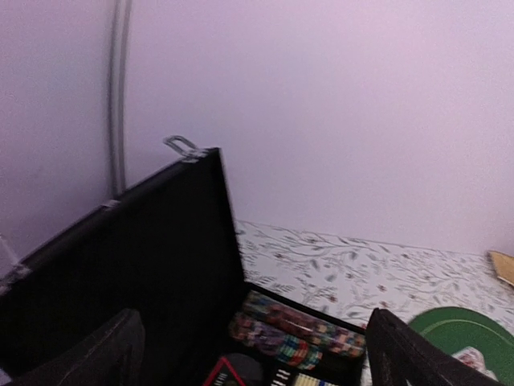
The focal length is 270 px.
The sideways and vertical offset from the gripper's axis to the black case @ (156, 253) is 9.0 cm left and 6.6 cm down.
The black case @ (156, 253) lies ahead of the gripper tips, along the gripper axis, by 12.3 cm.
